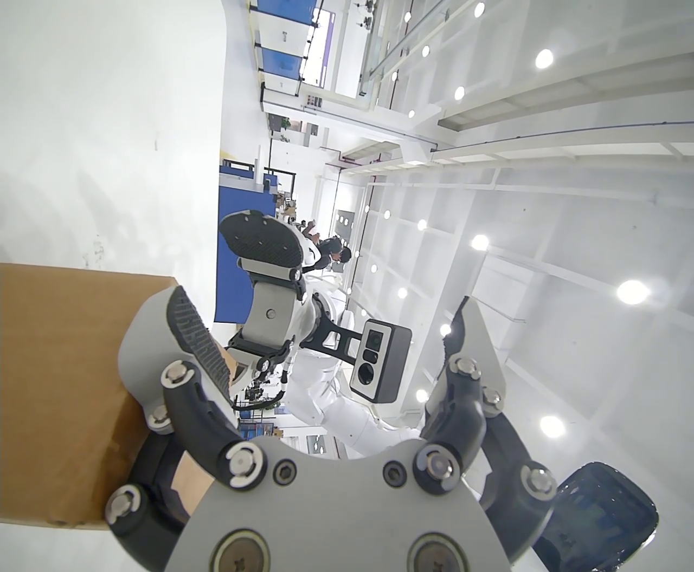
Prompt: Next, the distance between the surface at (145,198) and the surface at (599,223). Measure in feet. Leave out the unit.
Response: 26.3

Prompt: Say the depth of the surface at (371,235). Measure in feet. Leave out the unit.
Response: 31.7

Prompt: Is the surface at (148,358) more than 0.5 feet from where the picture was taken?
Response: No.

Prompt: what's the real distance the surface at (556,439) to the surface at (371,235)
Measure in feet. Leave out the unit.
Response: 25.9

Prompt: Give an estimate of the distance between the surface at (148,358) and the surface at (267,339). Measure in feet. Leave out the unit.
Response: 0.5

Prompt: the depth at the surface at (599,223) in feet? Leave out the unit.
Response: 17.6

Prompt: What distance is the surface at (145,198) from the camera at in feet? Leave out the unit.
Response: 0.8

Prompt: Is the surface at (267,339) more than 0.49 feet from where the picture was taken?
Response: Yes.

